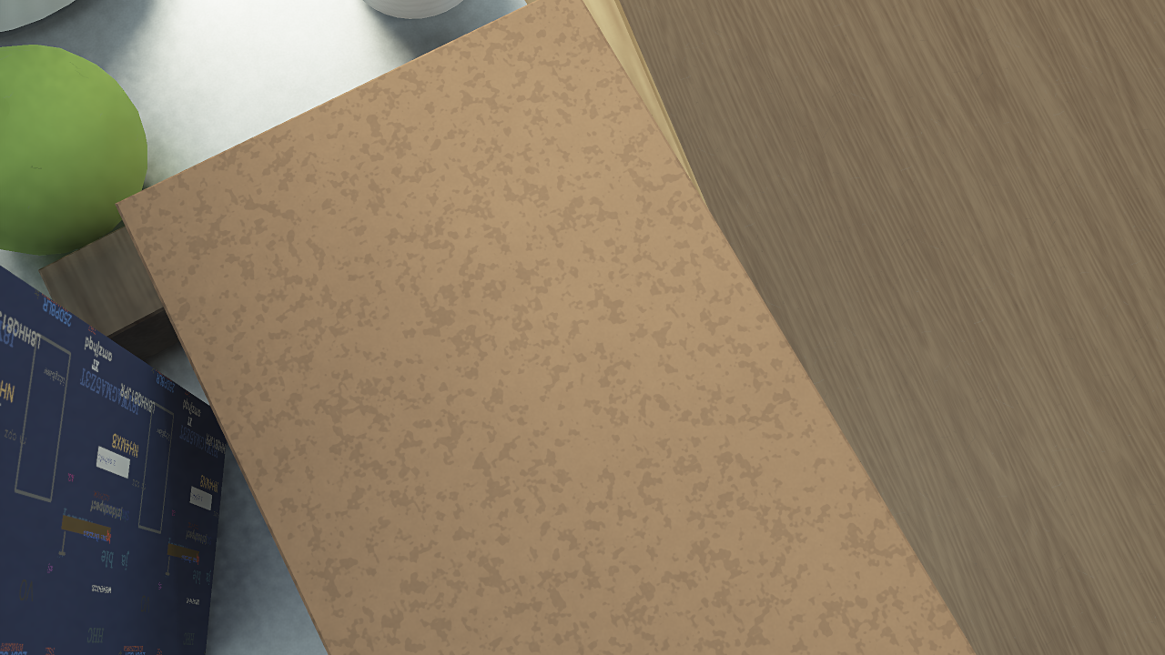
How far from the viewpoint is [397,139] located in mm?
331

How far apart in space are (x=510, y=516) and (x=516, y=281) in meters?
0.061

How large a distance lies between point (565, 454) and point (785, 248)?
1.047m

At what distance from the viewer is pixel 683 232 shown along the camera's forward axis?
325 mm

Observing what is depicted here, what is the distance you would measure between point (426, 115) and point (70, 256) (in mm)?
123

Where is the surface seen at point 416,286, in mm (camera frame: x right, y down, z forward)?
(-43, -11, 321)

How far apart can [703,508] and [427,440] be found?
71mm

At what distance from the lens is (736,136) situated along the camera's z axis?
1.359 m

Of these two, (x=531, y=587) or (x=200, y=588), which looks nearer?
(x=531, y=587)

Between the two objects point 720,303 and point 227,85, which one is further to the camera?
point 227,85

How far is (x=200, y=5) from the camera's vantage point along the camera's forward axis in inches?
16.75

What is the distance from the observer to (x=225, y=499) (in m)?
0.382

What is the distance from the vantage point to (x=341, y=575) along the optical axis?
11.90 inches

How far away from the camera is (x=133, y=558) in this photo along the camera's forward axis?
1.012 ft

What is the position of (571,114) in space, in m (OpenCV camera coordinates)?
(-0.003, -0.057, 0.333)

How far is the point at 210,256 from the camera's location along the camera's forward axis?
32.3cm

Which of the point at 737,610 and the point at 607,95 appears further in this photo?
the point at 607,95
